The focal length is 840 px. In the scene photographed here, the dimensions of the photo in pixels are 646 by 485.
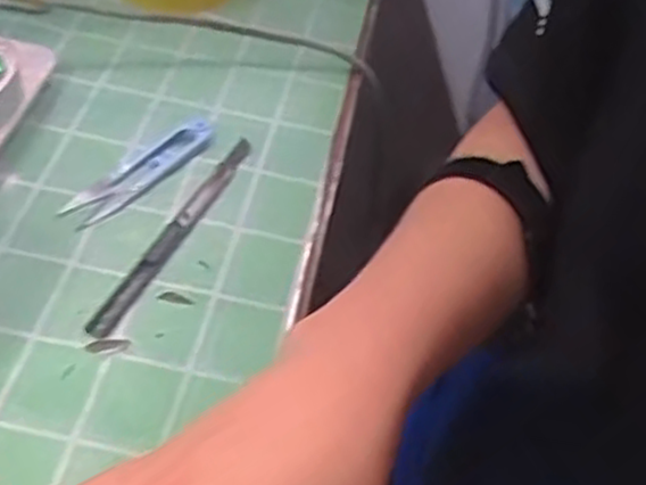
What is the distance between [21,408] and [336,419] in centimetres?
16.5

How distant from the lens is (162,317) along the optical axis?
419 millimetres

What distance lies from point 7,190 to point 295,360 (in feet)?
0.757

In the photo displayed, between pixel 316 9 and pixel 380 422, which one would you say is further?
pixel 316 9

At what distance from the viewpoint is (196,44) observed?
1.883 feet

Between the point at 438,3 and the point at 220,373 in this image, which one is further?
the point at 438,3

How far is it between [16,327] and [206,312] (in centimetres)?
9.1

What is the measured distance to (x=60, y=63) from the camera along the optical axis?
537 millimetres

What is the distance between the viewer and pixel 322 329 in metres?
0.330

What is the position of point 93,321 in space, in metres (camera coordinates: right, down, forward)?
(-0.113, 0.039, 0.413)

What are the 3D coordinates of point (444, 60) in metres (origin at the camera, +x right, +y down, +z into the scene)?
(0.121, -0.182, 0.842)

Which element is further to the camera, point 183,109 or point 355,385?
point 183,109

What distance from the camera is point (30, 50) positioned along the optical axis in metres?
0.511

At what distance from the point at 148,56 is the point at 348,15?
15.8 centimetres

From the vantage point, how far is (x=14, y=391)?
38.4 centimetres

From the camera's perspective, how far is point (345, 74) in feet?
1.876

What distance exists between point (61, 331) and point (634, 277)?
265 millimetres

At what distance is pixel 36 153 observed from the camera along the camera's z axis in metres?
0.487

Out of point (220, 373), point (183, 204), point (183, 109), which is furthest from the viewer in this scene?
point (183, 109)

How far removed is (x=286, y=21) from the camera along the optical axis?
24.08 inches

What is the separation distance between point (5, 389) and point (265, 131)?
0.223 m

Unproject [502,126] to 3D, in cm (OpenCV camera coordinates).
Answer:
(9.4, -6.1, 44.1)

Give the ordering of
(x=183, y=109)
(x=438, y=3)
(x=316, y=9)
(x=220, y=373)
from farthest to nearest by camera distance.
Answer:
(x=438, y=3)
(x=316, y=9)
(x=183, y=109)
(x=220, y=373)
